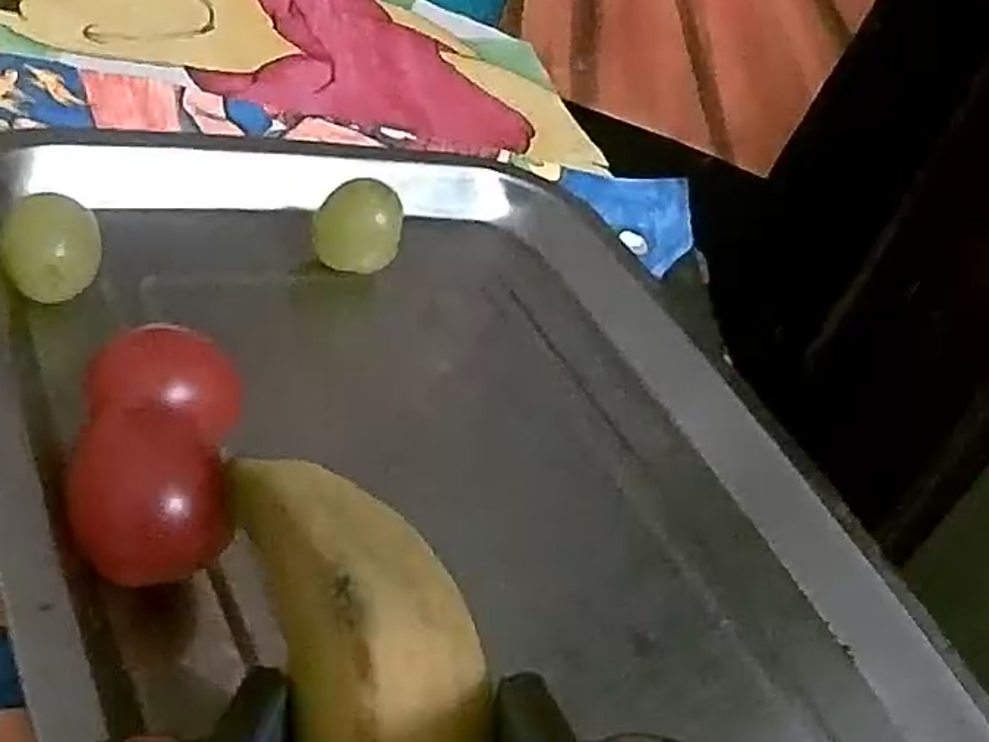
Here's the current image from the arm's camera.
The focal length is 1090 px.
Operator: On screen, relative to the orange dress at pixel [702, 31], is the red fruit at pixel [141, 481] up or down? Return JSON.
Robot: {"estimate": "down"}
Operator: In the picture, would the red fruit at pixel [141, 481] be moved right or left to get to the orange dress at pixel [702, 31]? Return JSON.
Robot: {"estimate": "right"}
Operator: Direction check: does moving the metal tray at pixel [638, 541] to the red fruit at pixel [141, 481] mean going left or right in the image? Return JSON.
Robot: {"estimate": "left"}
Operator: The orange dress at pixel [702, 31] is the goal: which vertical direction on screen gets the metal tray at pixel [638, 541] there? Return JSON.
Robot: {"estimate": "up"}
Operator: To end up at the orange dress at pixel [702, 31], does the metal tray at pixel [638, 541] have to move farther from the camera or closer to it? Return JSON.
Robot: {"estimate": "farther"}
